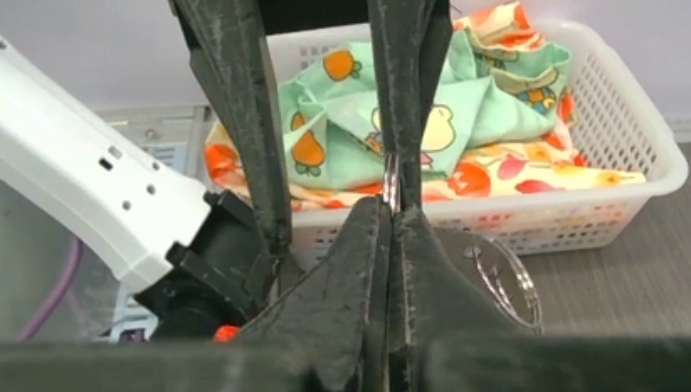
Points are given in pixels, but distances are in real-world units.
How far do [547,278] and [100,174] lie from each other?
0.37 m

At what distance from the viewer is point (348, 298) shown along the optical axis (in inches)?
3.77

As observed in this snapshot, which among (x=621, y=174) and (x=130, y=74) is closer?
(x=621, y=174)

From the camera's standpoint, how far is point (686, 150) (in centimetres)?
72.1

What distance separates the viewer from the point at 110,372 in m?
0.04

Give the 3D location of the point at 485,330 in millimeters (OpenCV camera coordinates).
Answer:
(16, 15, 83)

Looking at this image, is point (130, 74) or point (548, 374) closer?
point (548, 374)

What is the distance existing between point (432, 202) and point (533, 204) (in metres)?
0.08

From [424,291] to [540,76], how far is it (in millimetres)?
630

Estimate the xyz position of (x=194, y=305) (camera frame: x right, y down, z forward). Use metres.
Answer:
(-0.087, 0.063, 0.442)

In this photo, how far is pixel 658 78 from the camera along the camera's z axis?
77.7 cm

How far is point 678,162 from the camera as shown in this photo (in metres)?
0.56

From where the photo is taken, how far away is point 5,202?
68.2 centimetres

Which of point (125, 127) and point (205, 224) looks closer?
point (205, 224)

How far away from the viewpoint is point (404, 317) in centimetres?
9.0

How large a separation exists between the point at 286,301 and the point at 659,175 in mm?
532

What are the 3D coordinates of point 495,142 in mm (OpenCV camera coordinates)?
(137, -49, 655)

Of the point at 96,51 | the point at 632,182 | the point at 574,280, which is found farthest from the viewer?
the point at 96,51

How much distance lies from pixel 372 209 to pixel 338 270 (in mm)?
35

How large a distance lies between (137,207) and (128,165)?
0.03 metres

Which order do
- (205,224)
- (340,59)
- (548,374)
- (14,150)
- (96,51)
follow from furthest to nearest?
(96,51)
(340,59)
(205,224)
(14,150)
(548,374)

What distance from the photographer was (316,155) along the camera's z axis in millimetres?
569

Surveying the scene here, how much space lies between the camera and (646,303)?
1.932ft
